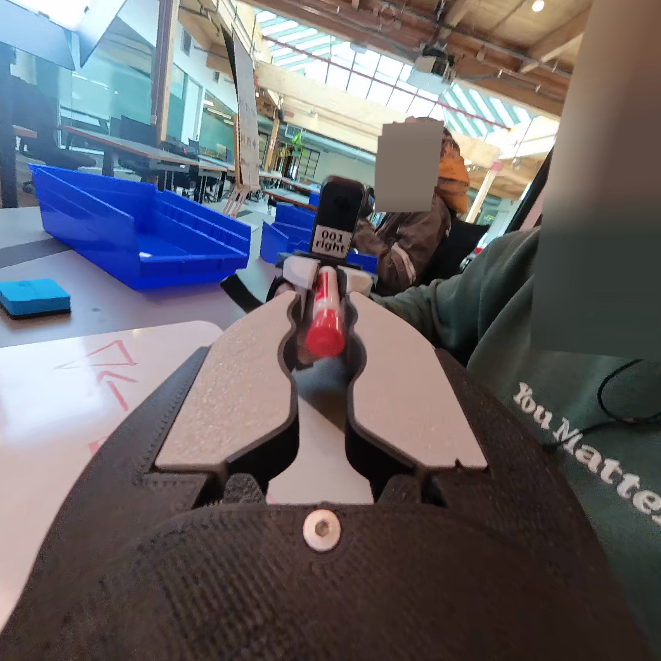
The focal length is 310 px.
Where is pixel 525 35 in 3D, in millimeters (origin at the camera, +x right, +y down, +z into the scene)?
(2436, -3693, 3789)

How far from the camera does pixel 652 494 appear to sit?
178 mm

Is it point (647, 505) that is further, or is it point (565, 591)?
point (647, 505)

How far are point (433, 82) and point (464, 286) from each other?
5163 mm

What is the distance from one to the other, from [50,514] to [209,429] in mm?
181

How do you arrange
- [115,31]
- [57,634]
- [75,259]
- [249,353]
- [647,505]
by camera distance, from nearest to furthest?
1. [57,634]
2. [249,353]
3. [647,505]
4. [75,259]
5. [115,31]

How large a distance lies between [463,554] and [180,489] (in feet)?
0.163

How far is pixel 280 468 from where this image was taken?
0.251 ft

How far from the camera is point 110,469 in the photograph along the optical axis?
2.46 inches

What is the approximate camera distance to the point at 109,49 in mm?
4531

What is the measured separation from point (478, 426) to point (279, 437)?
0.045m

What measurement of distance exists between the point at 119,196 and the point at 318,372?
0.549 m

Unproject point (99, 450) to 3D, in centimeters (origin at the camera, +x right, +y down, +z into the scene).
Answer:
(-4.8, 2.5, 6.6)

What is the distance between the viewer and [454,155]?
39.76 inches

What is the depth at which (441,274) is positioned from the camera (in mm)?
1119

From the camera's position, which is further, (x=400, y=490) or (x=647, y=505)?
(x=647, y=505)

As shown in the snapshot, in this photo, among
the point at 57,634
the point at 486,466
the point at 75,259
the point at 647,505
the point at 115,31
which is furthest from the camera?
the point at 115,31

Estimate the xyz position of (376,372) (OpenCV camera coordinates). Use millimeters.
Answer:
(13, 11, 87)

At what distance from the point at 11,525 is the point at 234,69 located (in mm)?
1206

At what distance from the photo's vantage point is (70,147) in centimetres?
350.9

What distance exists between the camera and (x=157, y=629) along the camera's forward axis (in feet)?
0.136

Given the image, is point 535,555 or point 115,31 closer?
point 535,555

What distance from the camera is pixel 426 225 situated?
3.303 feet
